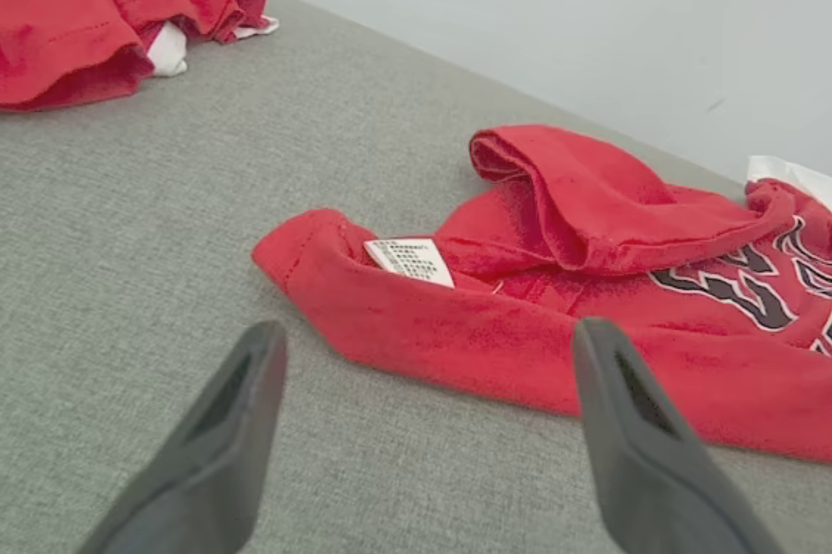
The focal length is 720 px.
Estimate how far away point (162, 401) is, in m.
0.20
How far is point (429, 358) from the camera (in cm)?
21.9
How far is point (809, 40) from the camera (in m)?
0.65
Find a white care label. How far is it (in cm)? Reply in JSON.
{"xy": [418, 252], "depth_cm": 23.9}
